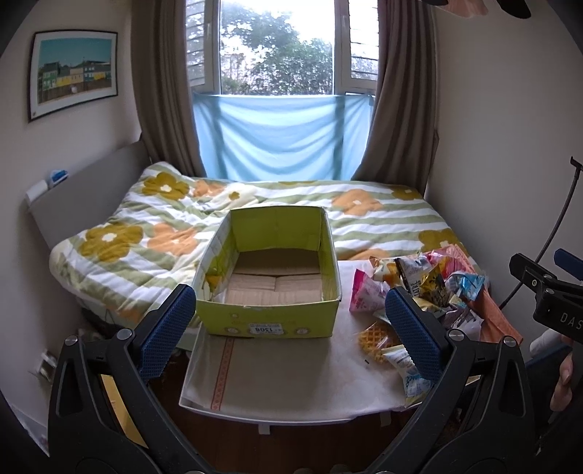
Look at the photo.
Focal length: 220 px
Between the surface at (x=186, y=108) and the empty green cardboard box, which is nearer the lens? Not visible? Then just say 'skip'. The empty green cardboard box.
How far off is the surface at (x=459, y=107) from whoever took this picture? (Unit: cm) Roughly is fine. Roughly 88cm.
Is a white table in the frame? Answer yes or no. Yes.
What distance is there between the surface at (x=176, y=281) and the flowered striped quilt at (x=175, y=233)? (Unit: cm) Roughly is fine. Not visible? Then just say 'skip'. Roughly 31cm.
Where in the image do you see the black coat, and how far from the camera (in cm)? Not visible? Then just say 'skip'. skip
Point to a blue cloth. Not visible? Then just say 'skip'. (x=281, y=142)
